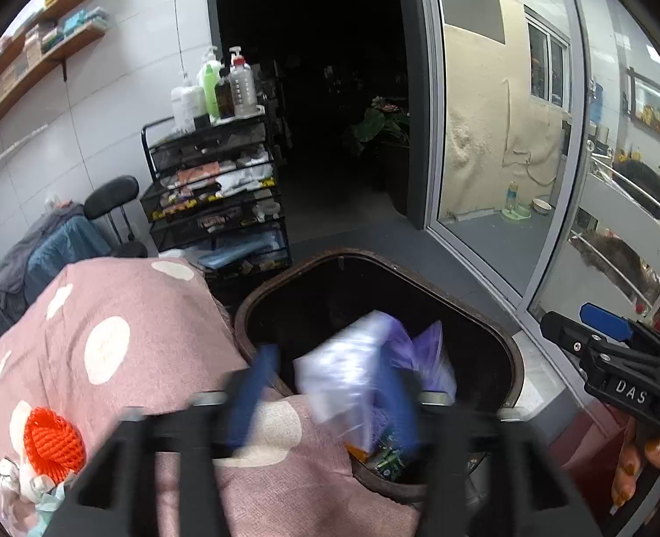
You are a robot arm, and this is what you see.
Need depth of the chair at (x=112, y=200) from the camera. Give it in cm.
The camera is 86cm from the chair at (x=112, y=200).
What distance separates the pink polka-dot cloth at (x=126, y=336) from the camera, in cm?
Maybe 19cm.
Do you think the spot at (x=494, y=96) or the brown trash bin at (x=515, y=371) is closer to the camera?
The brown trash bin at (x=515, y=371).
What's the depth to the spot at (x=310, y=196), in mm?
It's about 2254mm away.
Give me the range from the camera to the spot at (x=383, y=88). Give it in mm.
Roughly 2377mm from the viewpoint.
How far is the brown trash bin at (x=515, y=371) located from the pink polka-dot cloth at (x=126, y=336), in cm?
About 37cm.
